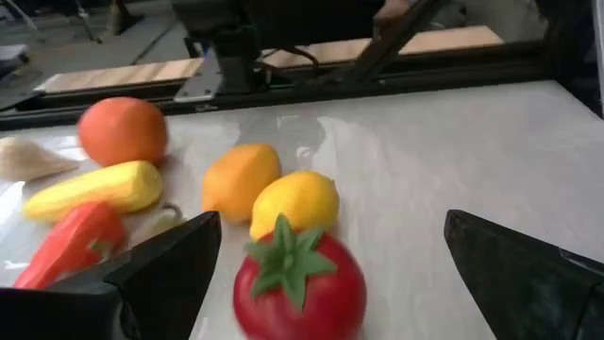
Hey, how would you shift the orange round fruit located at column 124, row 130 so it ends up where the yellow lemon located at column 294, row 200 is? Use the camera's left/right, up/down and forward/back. right by 152 millimetres, then down by 54 millimetres, then back by 76 millimetres
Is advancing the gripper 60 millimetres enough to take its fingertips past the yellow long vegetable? no
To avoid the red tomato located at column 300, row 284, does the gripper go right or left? right
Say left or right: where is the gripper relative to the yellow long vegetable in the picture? right
